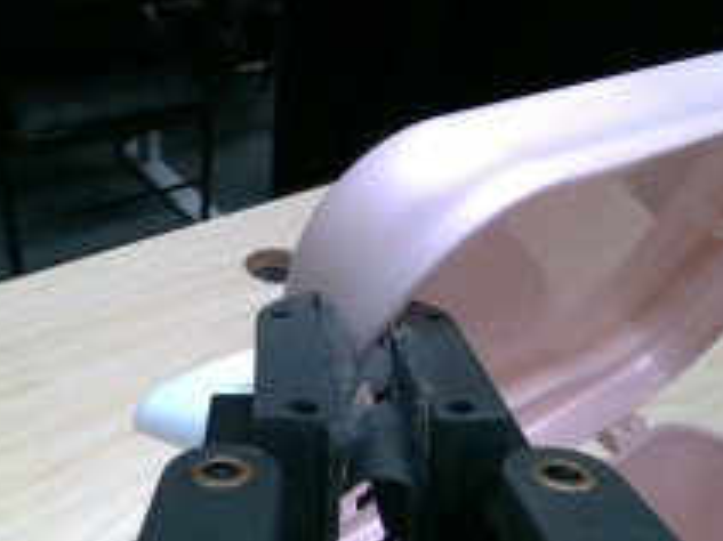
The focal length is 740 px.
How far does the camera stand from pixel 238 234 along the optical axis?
2.021ft

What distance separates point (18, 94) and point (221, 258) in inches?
34.79

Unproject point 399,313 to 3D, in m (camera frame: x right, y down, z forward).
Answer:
(0.005, 0.006, 0.104)

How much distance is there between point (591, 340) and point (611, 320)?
0.010m

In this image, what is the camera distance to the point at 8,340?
468mm

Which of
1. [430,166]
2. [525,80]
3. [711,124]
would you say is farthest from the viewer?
[525,80]

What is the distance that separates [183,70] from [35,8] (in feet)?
1.158

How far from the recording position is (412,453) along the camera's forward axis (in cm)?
8.3

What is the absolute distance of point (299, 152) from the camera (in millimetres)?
1481

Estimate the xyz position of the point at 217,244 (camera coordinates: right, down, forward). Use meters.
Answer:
(-0.118, -0.021, 0.598)

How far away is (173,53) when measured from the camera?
57.28 inches

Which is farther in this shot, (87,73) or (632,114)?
(87,73)

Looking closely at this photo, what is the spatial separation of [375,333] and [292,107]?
1.383 metres

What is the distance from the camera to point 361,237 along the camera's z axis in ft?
0.365

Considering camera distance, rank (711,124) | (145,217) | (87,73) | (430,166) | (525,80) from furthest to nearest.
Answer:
1. (145,217)
2. (87,73)
3. (525,80)
4. (711,124)
5. (430,166)

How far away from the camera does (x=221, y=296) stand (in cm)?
54.3

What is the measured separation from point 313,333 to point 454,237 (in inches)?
0.87

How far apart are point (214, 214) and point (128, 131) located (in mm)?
448

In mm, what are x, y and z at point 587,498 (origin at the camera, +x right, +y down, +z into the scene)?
(20, 21, 68)

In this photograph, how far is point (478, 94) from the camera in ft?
4.094

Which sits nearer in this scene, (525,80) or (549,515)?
(549,515)

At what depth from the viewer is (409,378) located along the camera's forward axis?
0.089 m
